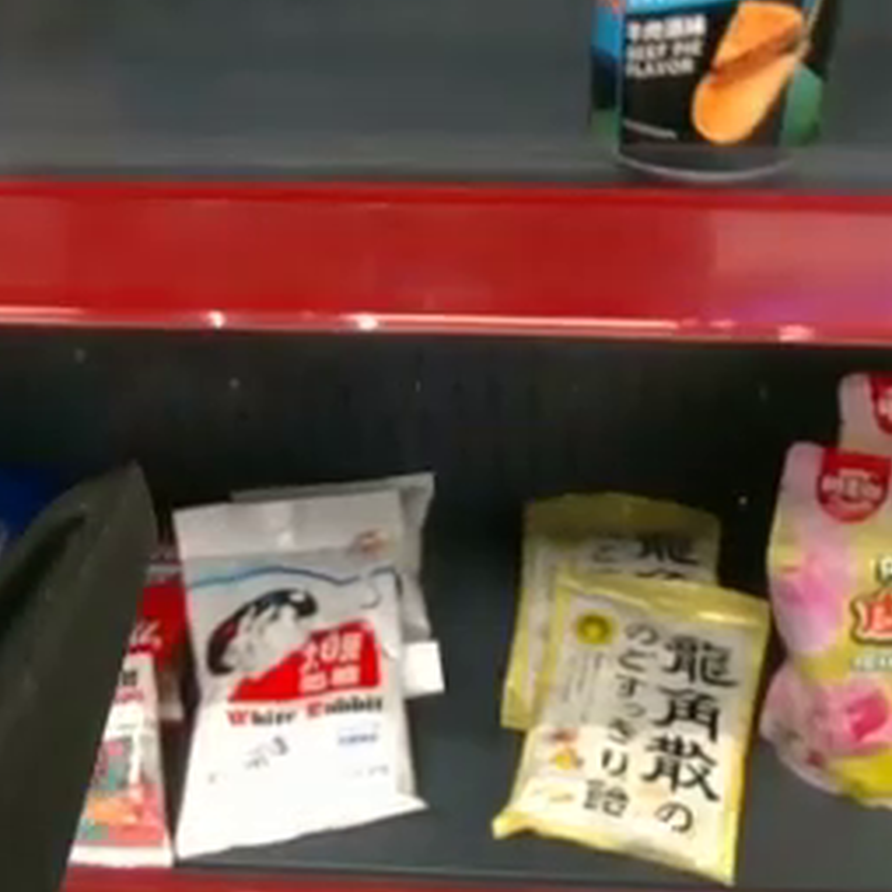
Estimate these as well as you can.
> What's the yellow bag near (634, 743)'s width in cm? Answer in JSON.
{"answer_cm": 12.0}
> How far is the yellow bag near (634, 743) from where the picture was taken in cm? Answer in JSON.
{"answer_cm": 65.1}
